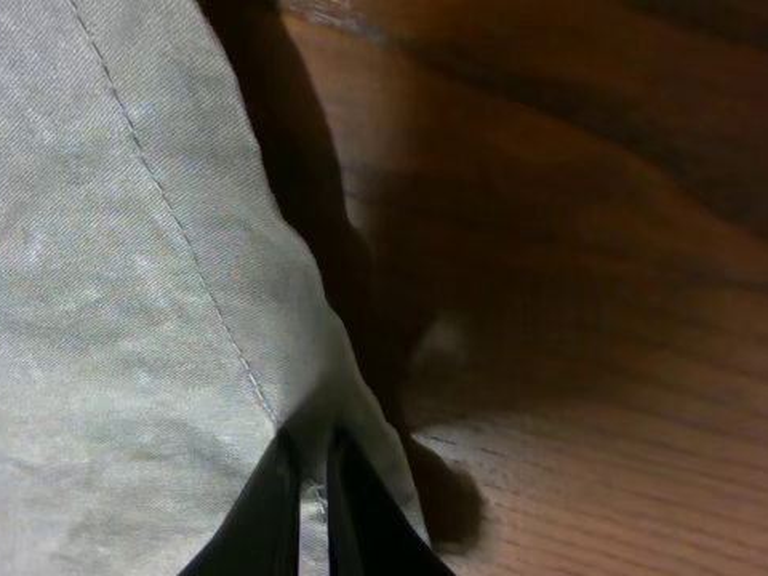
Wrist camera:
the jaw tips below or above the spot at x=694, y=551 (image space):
Above.
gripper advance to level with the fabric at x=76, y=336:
1 centimeter.
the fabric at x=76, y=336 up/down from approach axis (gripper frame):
Go 2 centimeters up.
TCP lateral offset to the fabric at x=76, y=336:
Left 4 centimeters.
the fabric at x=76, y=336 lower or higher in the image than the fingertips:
Higher.
